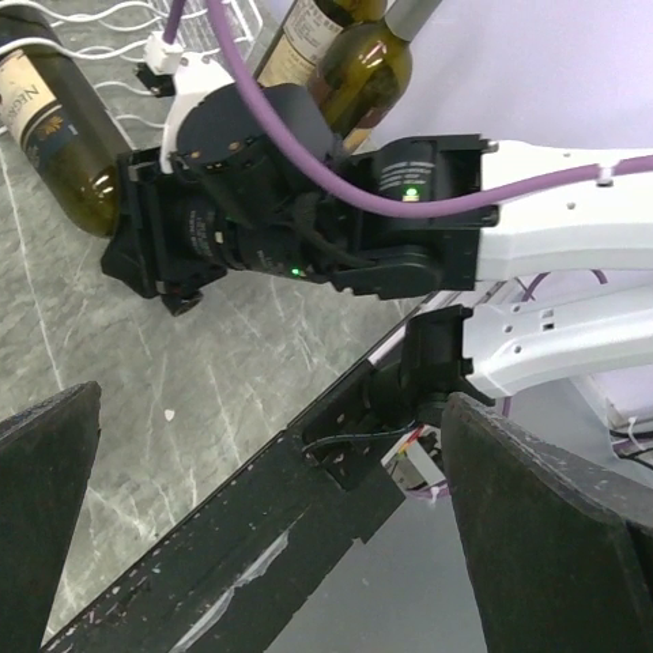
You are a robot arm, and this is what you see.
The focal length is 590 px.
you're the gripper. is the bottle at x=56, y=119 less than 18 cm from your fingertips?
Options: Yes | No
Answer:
No
